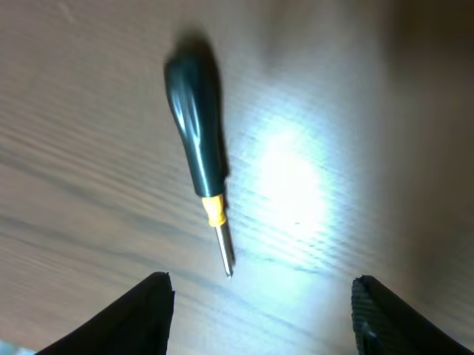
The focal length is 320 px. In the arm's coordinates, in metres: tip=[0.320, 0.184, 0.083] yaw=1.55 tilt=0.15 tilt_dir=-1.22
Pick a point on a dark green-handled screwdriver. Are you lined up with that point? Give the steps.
Dark green-handled screwdriver: at (193, 83)
Spot straight below the gripper: (287, 158)
Offset right in the image ≈ -0.043 m
Offset up in the image ≈ 0.042 m
Image right, in the arm's axes = (cos(yaw), sin(yaw)) = (cos(1.55), sin(1.55)) = (0.021, 1.000)
Image up, in the arm's axes = (-sin(yaw), cos(yaw)) = (-1.000, 0.021)
Move = offset right * image right + offset up * image up = -0.043 * (0.021, 1.000) + 0.042 * (-1.000, 0.021) = (-0.043, -0.042) m
Goal = tip + move = (0.320, 0.184) + (-0.043, -0.042) = (0.277, 0.142) m
Length of the move = sqrt((-0.043)^2 + (-0.042)^2) = 0.060 m
Lined up (within 0.02 m)? 0.060 >= 0.02, so no
